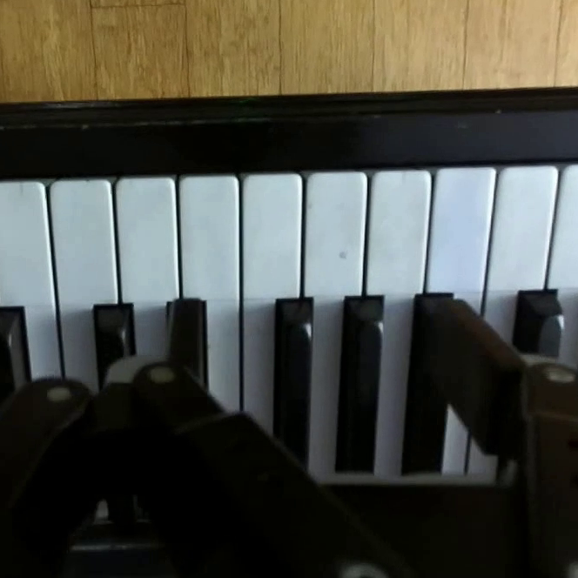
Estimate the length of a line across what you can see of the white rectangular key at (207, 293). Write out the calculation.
Physical span ≈ 2.2 cm
Edge pixels: (183, 293), (239, 293)
Span in pixels = 239 - 183 = 56 px
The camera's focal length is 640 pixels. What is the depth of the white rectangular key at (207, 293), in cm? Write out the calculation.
Depth = focal length · physical span / span in pixels = 640 · 2.2 / 56 = 25.1 cm
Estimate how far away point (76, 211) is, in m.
0.237
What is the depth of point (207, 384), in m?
0.255
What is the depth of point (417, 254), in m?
0.243
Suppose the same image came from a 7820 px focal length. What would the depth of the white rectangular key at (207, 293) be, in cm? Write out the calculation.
Depth = focal length · physical span / span in pixels = 7820 · 2.2 / 56 = 307.2 cm
